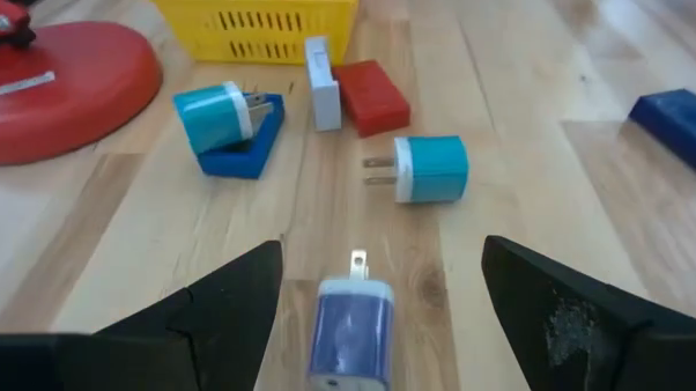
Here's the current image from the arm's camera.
If a scanner moves across this frame right to left, which of the blue block at column 238, row 160 or the red block at column 377, row 107 gets scanned earlier? Answer: The red block.
If the camera panned right, would the blue block at column 238, row 160's distance from the centre of the view grow? Answer: Yes.
